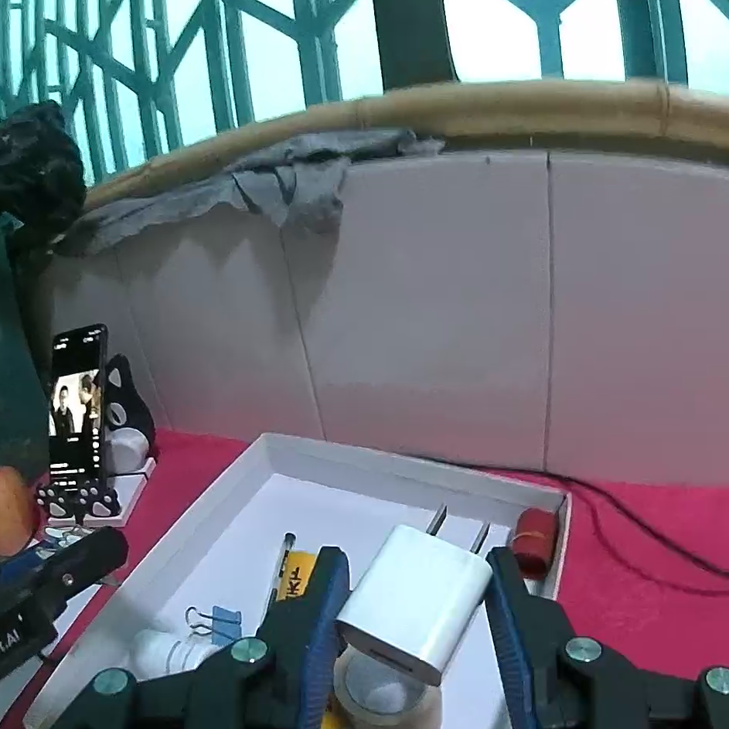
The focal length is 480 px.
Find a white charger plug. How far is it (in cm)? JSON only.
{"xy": [409, 612], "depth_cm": 9.7}
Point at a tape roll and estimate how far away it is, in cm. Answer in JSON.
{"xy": [387, 706], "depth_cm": 19.4}
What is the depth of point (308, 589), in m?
0.10
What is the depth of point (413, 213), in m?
0.30
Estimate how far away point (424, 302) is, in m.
0.33
